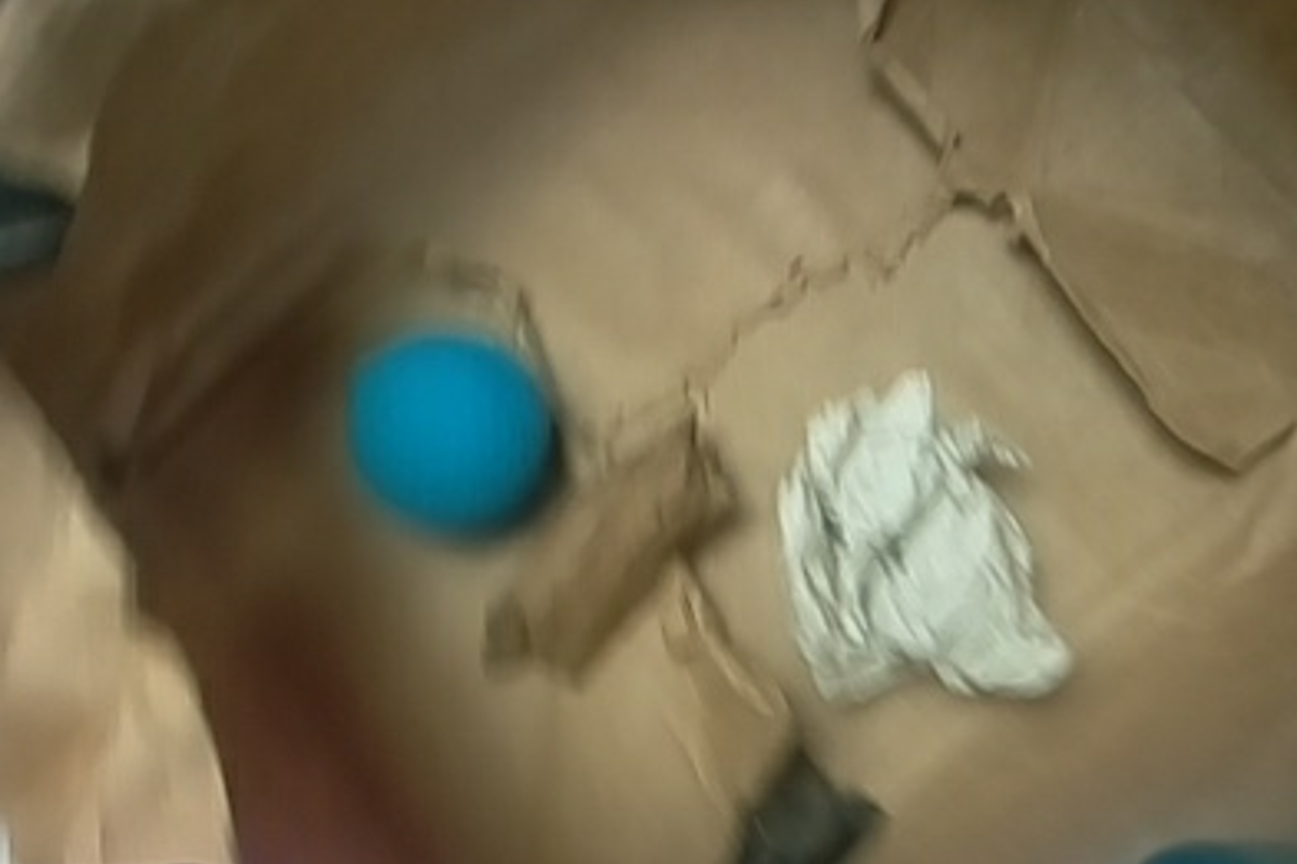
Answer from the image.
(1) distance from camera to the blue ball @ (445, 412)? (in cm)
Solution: 21.8 centimeters.
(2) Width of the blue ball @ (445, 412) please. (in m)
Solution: 0.042 meters.
